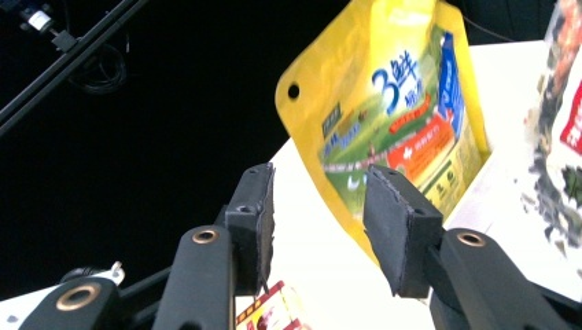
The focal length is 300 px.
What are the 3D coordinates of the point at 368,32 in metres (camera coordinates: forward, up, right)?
(0.171, 0.076, 0.045)

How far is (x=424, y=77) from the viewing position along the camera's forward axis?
18.1 centimetres

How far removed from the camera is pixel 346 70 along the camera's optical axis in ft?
0.55

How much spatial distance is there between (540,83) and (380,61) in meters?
0.09

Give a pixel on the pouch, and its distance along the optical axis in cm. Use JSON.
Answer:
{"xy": [390, 116], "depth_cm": 17.6}

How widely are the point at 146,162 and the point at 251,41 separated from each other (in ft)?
1.77

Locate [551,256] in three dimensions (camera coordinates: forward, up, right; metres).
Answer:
(0.207, -0.064, 0.182)

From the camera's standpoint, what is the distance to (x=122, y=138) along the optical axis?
0.91m

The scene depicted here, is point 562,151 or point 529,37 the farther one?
point 529,37

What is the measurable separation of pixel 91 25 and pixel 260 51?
1.648 ft

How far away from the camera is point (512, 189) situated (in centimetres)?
23.4

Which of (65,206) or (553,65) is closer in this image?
(553,65)

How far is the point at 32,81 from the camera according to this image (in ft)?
2.43

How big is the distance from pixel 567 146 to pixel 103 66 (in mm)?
996

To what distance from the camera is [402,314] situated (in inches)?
9.57

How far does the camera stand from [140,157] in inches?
37.56

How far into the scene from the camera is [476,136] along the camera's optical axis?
230 millimetres
